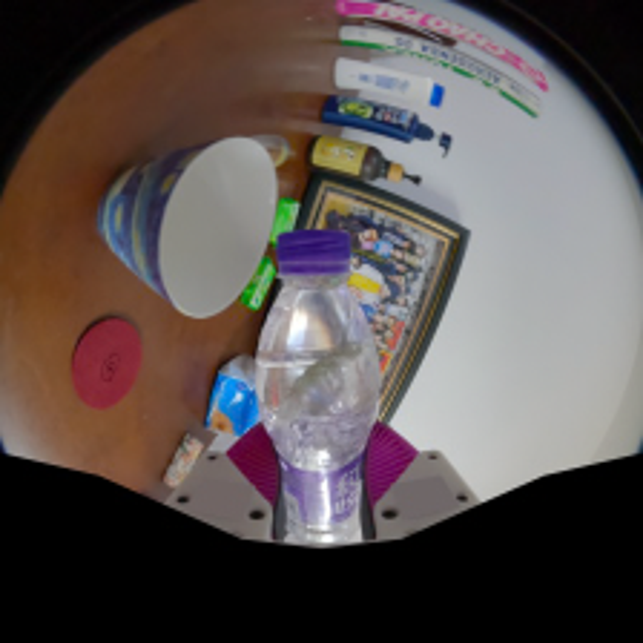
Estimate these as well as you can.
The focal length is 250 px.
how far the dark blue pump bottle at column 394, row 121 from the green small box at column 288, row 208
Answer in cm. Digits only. 24.3
